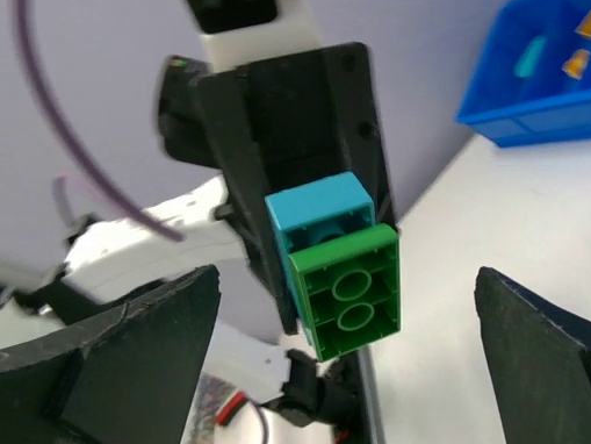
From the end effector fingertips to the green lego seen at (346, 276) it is 0.1 centimeters.
